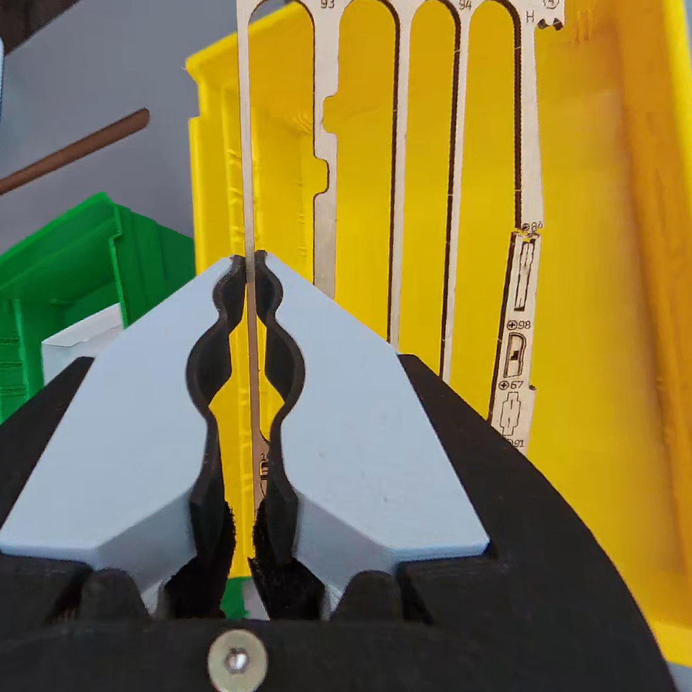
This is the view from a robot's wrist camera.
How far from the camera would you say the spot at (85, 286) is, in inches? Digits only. 17.5
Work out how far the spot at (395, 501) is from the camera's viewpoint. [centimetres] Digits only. 7.4
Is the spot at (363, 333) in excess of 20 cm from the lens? no
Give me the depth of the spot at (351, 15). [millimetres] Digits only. 242
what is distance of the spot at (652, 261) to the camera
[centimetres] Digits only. 26.5
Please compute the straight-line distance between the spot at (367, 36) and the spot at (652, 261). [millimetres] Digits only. 175
